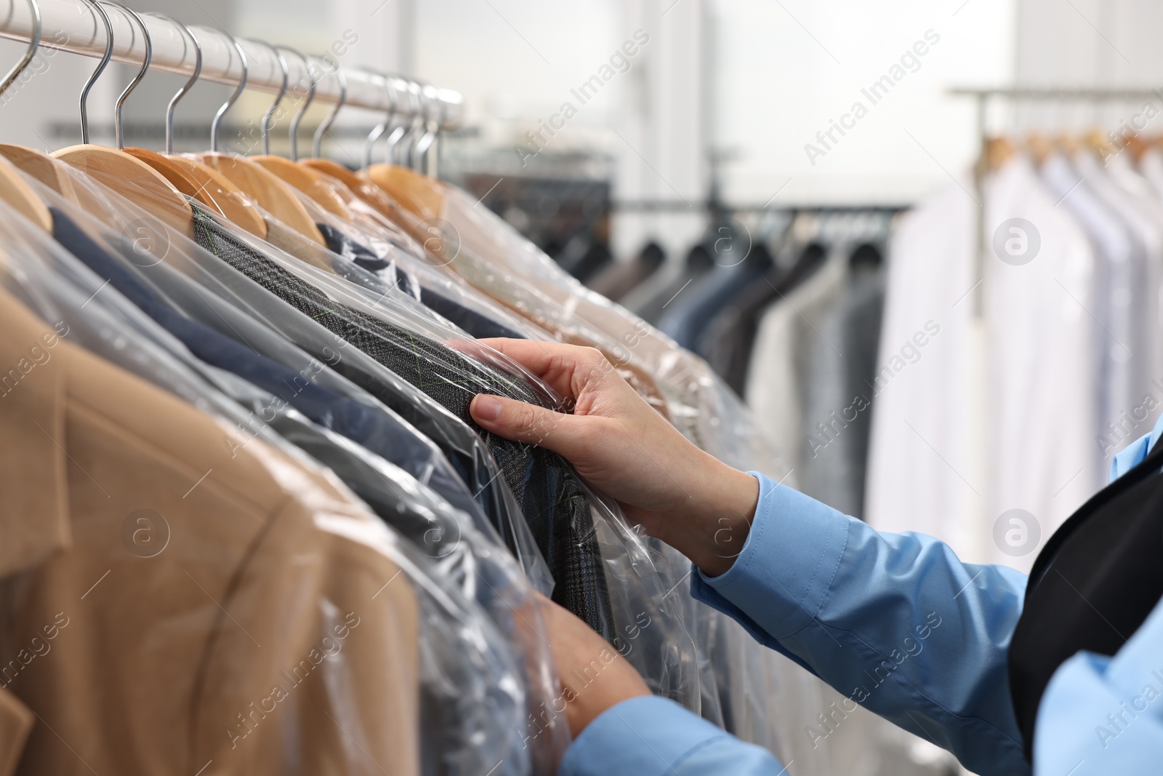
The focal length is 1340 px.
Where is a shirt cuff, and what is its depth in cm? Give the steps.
Position in the image: (779, 564)
Edge pixels: (742, 622), (819, 502)
Size in pixels = sqrt((819 - 742)^2 + (622 - 502)^2) = 143 px
Real size ≈ 8.5 cm
Distance from the camera = focal length * real size / size in pixels = 1340 * 8.5 / 143 = 79.7 cm
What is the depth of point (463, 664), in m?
0.55
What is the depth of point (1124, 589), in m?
0.69
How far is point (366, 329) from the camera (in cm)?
69.4
